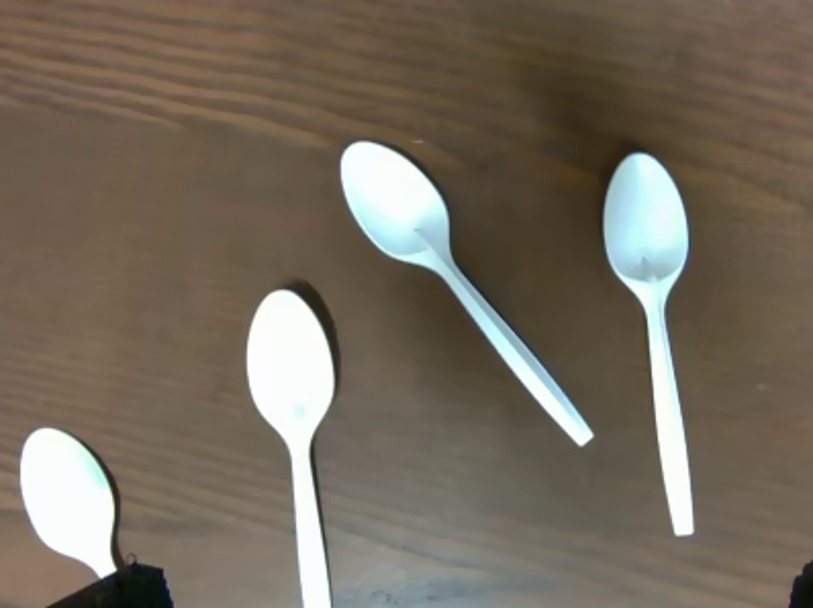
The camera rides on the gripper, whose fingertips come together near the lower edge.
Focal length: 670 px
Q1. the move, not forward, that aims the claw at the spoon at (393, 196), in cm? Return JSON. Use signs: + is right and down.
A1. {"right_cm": -3.6, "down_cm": -1.0}

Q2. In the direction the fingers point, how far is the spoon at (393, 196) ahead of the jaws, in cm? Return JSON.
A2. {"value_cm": 23.3}

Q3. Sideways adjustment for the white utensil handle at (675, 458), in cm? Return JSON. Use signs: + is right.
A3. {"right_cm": 9.0}

